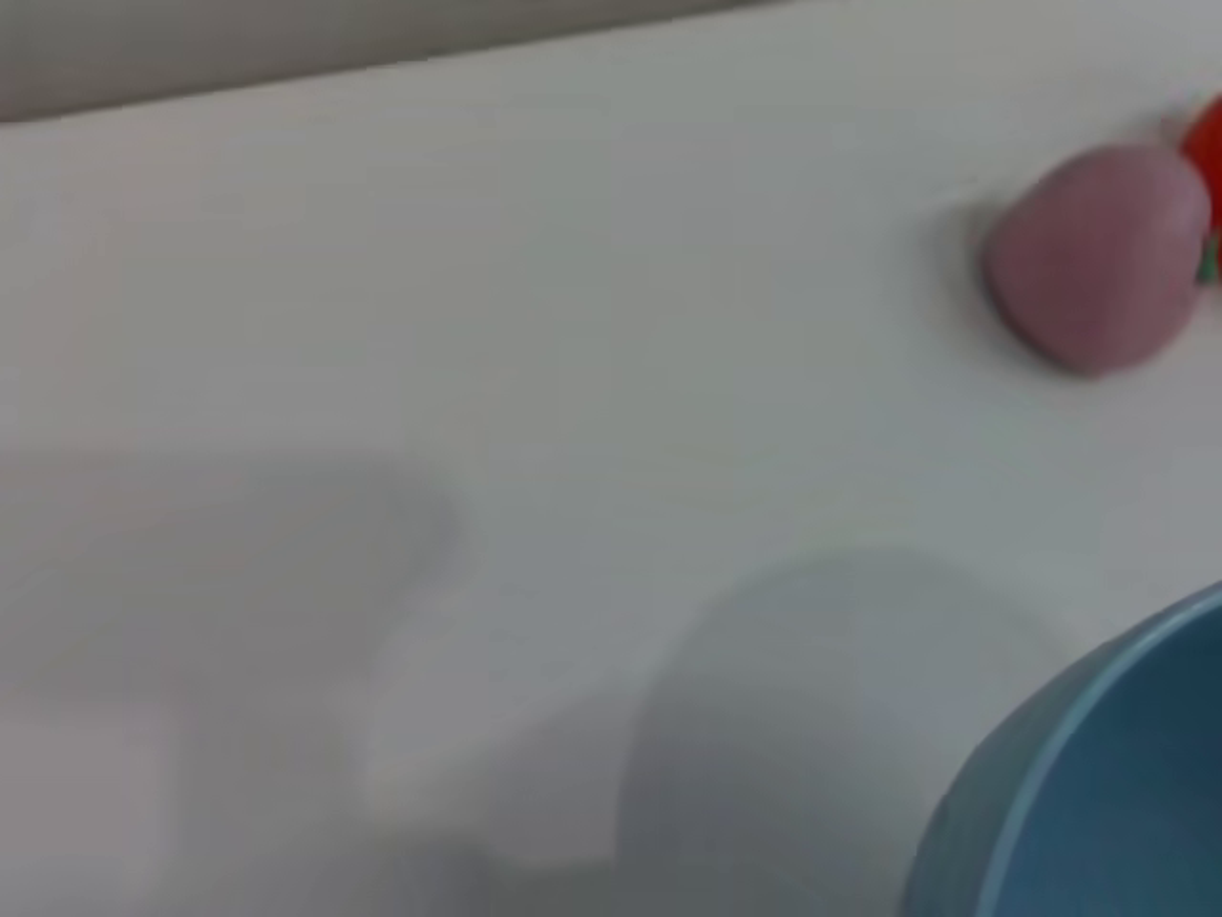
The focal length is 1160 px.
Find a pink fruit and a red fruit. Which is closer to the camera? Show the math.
Pink fruit: at (1098, 258), depth ≈ 32.2 cm
Red fruit: at (1203, 144), depth ≈ 39.2 cm
Depths: 32.2 < 39.2
Closer to the camera: pink fruit
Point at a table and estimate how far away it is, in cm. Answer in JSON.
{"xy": [480, 287], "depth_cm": 29.8}
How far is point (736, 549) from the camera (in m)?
0.28
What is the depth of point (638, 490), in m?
0.28
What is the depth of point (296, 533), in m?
0.25
